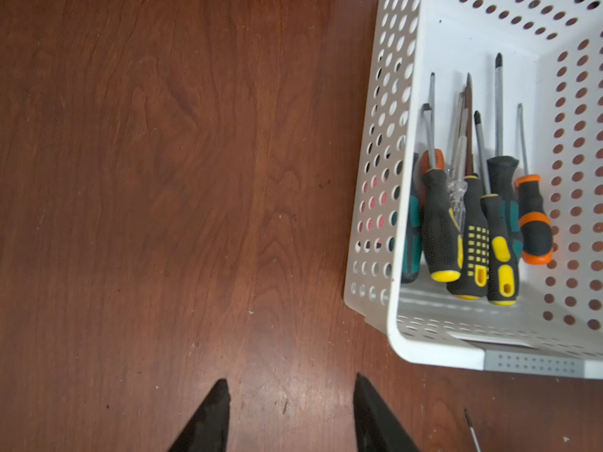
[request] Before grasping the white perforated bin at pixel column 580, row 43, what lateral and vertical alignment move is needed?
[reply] Right by 10.7 in, up by 5.0 in
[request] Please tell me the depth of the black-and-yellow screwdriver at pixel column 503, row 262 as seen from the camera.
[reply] 8.2 in
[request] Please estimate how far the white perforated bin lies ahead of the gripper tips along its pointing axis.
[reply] 9.3 in
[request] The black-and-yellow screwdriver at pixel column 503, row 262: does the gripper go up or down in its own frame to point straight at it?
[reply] Down
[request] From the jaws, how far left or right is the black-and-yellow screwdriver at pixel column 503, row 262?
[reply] Right by 6.5 in
